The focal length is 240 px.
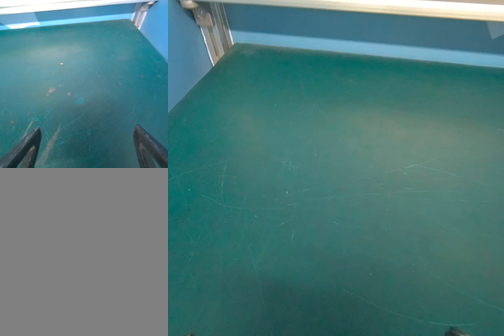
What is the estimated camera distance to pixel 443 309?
0.154m

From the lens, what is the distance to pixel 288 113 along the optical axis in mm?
289

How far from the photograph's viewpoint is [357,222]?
19.5 centimetres

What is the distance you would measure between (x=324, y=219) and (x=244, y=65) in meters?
0.270

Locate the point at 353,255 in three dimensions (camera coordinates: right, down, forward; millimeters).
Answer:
(12, 62, 175)

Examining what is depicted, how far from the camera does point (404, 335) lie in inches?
5.60

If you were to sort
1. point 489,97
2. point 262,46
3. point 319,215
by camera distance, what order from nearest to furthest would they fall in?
point 319,215, point 489,97, point 262,46

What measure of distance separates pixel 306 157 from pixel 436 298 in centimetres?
15.8

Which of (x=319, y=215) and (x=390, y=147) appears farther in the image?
(x=390, y=147)

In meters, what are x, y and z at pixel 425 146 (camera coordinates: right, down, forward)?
(0.091, -0.018, 0.258)

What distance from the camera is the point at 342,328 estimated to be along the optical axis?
14.3 centimetres

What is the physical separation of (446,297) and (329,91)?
0.813 feet

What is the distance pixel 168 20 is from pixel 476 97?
40.2 centimetres

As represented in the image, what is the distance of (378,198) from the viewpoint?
21.1 centimetres

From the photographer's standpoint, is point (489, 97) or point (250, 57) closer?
point (489, 97)

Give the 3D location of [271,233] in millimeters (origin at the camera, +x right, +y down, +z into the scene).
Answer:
(-52, 49, 184)

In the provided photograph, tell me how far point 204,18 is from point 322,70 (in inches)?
7.50

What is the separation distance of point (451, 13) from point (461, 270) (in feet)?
0.850

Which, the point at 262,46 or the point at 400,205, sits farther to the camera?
the point at 262,46

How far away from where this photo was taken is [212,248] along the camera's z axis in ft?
0.572

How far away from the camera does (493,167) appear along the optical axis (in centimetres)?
24.2

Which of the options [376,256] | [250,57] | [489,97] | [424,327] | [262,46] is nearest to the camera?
[424,327]

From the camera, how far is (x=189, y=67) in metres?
0.352
